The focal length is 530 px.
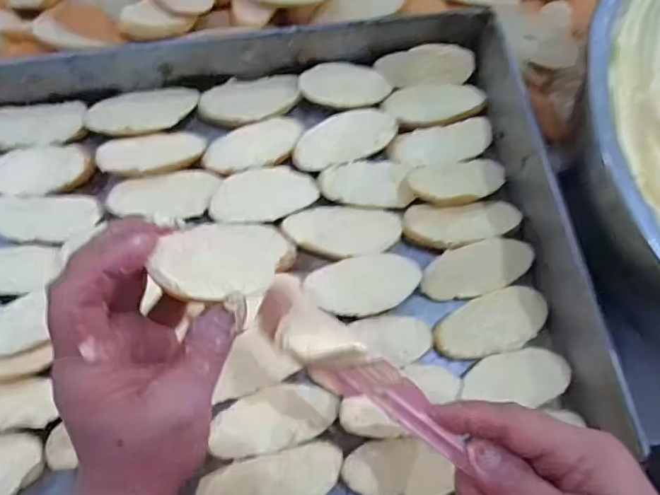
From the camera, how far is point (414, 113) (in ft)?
1.48

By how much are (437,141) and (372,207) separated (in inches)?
3.33

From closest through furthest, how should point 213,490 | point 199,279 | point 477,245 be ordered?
point 199,279 < point 213,490 < point 477,245

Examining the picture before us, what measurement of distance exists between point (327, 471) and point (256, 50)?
0.33 metres

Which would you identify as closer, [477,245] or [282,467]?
[282,467]

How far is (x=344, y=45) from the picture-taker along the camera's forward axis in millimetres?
443

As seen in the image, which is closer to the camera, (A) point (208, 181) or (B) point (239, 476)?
(B) point (239, 476)

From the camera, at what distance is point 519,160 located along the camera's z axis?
42.0 centimetres

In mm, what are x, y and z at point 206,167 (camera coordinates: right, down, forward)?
(-100, -64, 425)

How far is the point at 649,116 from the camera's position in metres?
0.33

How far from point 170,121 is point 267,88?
0.09m

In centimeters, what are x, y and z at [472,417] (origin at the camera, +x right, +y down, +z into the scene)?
(6.7, 8.0, 24.7)

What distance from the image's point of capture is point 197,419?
0.736 feet

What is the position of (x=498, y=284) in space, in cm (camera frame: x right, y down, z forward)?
(13.0, 2.9, 40.8)

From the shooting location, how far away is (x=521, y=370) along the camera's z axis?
1.277ft

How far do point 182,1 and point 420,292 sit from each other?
29.9 cm

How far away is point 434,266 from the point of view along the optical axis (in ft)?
1.35

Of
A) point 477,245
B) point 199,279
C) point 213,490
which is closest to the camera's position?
point 199,279

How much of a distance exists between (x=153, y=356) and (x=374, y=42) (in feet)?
1.04

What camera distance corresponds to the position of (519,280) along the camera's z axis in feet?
1.35

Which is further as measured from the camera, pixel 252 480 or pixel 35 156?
pixel 35 156

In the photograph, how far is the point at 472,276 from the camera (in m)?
0.41

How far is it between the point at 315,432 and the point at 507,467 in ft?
0.51
